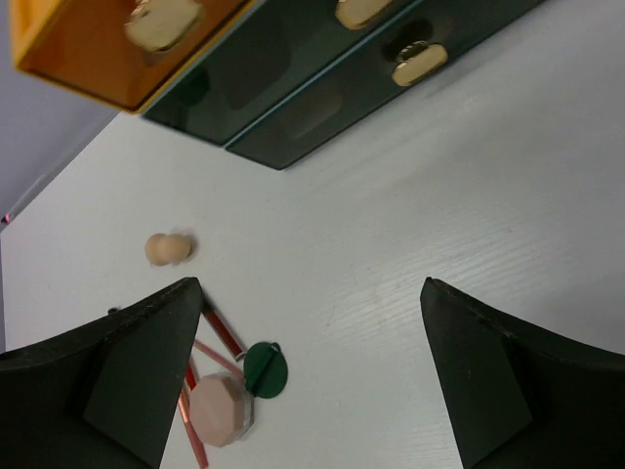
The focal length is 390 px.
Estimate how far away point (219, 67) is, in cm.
24.0
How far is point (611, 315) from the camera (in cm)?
23.3
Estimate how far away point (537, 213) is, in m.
0.261
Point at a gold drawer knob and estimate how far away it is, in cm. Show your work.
Pixel: (159, 23)
Edges: (125, 26), (192, 26)
Apparent size = 192 − 125 = 67 px
True size ≈ 3.2 cm
Distance = focal length × true size ÷ apparent size = 390 × 3.2 ÷ 67 = 18.6 cm
